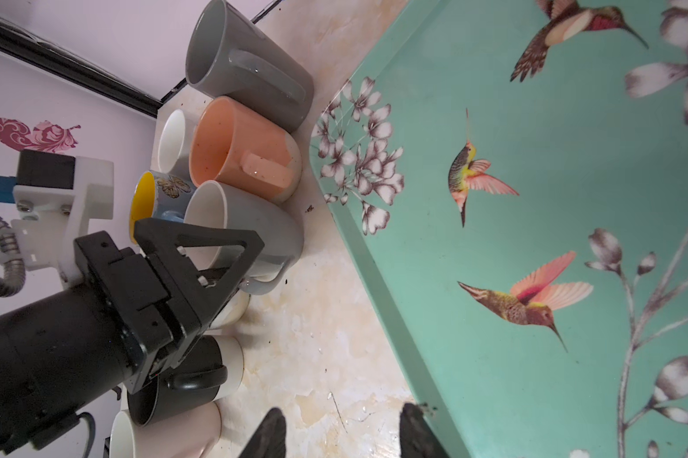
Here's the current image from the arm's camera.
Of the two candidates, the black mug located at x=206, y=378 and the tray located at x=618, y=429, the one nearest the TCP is the tray.
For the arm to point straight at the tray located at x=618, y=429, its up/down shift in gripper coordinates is 5.9 cm down.
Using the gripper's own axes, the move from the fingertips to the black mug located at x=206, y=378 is 12.9 cm to the left, 15.1 cm down and 15.1 cm forward.
